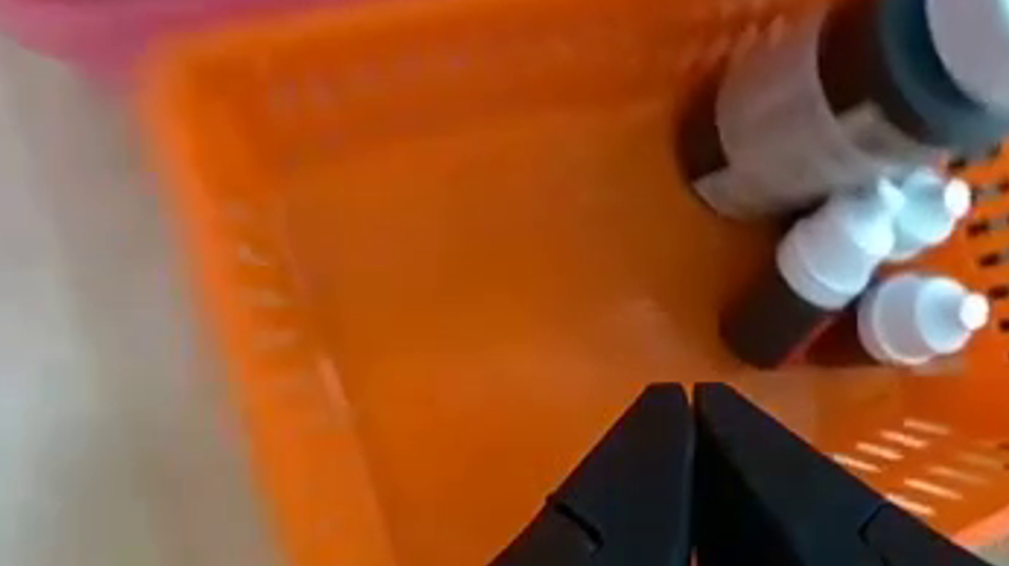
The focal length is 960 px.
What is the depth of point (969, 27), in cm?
13.3
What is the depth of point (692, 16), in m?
0.172
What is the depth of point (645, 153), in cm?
20.9
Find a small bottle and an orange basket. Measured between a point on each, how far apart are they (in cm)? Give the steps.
Small bottle: pixel (841, 243), depth: about 17.5 cm
Orange basket: pixel (470, 266), depth: about 19.3 cm
Gap in the image plane: about 7.1 cm
Depth gap = 19.3 - 17.5 = 1.8 cm
Straight-line distance = sqrt(gap in the image plane^2 + depth gap^2) = sqrt(7.1^2 + 1.8^2) = 7.3 cm
